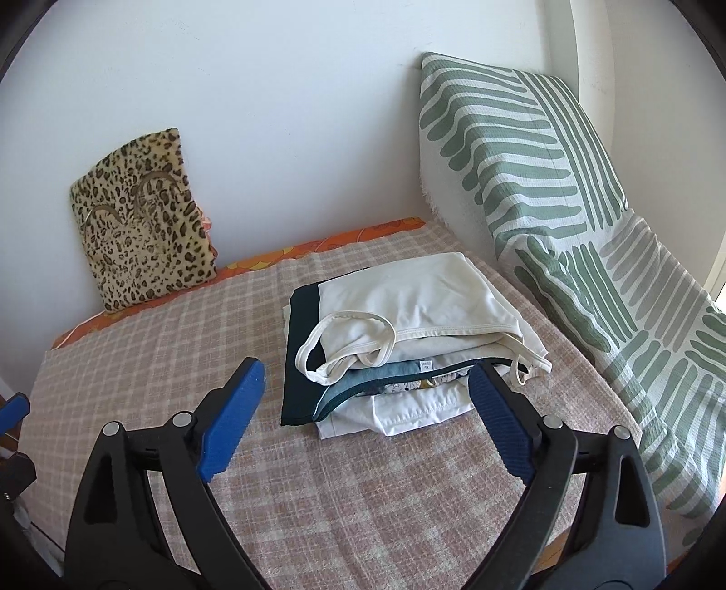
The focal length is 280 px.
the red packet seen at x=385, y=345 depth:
not in the image
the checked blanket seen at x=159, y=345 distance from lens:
394 mm
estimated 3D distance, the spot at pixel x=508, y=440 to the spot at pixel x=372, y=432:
236 mm
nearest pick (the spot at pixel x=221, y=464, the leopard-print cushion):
the spot at pixel x=221, y=464
